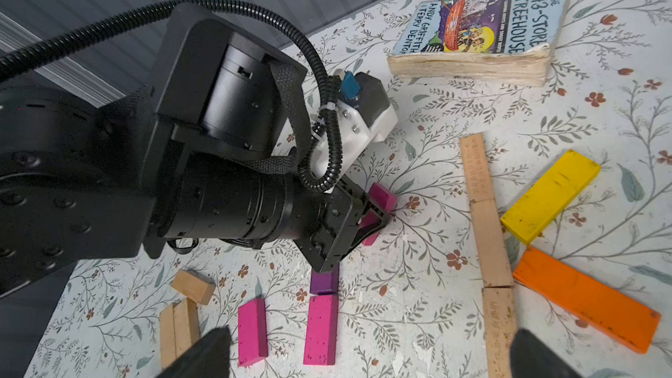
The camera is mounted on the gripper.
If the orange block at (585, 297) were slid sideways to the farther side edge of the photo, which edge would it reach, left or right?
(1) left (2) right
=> (1)
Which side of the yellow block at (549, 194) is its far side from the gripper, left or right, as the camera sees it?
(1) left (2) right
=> (2)
